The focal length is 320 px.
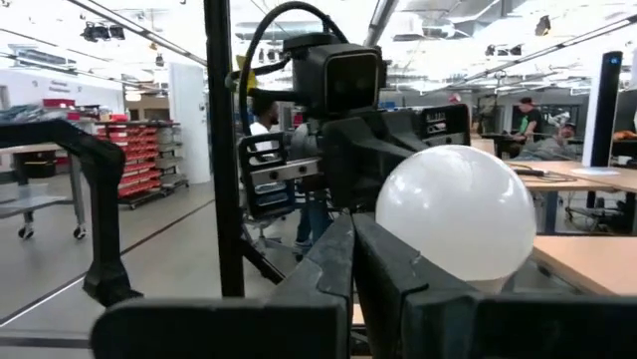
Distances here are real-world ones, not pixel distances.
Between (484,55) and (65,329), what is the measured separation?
550.5 cm

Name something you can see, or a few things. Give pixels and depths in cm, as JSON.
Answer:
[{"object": "globe", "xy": [458, 224], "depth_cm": 11.3}]

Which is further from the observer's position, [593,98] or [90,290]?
[593,98]

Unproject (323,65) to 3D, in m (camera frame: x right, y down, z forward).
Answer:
(0.005, -0.076, 0.222)

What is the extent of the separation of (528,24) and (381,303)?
5756mm

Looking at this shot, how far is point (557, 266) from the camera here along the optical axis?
33.85 inches

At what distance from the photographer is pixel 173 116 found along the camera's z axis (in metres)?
4.803

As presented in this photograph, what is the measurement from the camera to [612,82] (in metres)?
2.238

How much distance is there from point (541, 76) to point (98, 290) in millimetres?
5683

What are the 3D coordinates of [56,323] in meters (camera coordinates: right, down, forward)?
(-1.458, 0.824, 1.780)

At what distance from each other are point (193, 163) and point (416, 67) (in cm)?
372.5

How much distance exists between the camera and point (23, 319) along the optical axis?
1822 millimetres

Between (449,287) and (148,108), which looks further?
(148,108)

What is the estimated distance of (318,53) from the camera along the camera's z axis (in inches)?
9.22

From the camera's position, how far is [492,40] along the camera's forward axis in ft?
15.127

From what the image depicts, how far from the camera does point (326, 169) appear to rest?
0.217 m

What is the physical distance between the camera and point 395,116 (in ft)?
0.704

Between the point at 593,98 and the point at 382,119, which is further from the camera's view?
the point at 593,98
